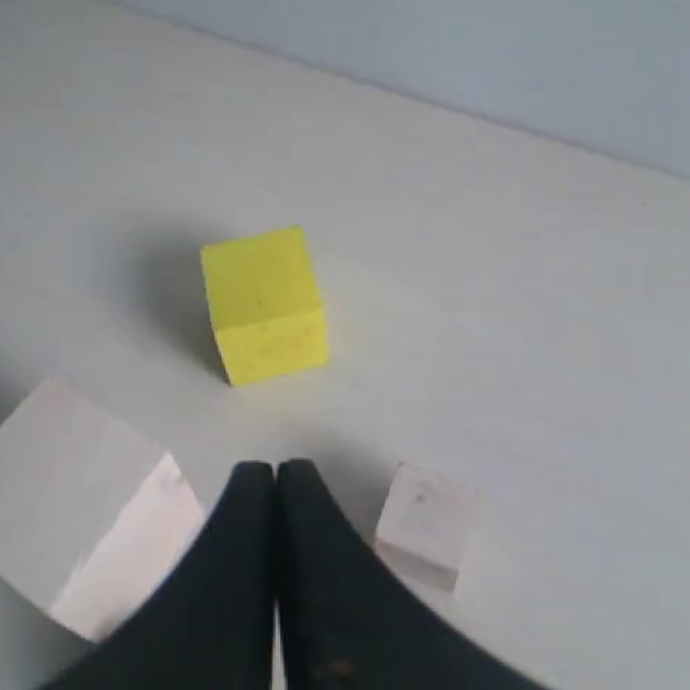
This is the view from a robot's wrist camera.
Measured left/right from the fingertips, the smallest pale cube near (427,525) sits 0.076 m right.
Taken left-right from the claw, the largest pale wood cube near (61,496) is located 0.091 m left.
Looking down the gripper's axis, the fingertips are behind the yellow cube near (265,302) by 0.257 m.
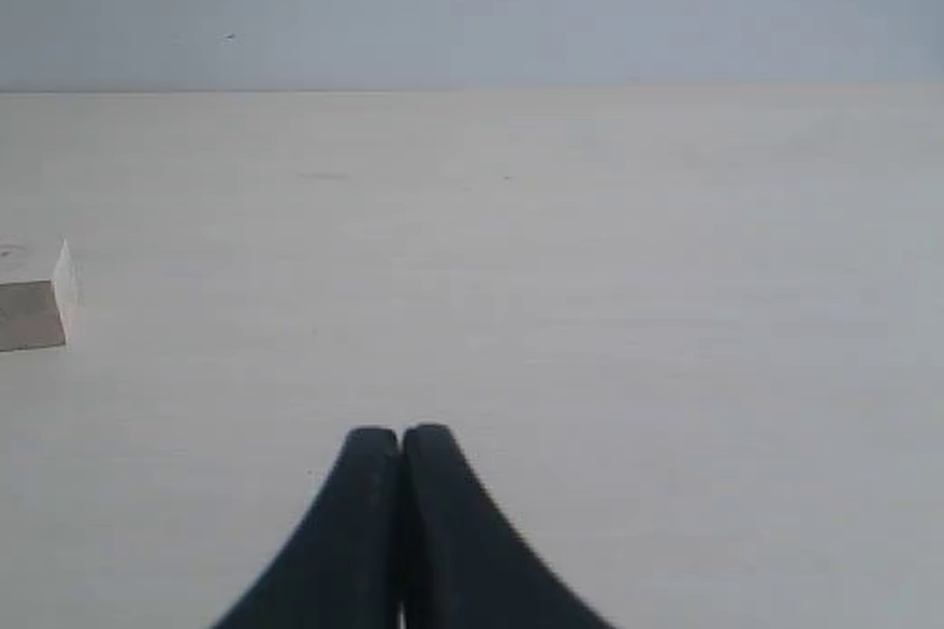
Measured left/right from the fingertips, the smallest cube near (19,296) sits 0.170 m left.
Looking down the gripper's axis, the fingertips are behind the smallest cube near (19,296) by 0.285 m.
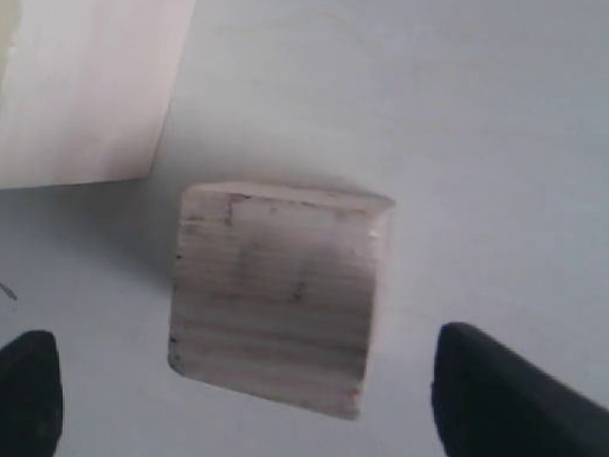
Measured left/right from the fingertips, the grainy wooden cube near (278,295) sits 0.008 m right.
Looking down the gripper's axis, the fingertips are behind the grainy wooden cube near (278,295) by 0.025 m.
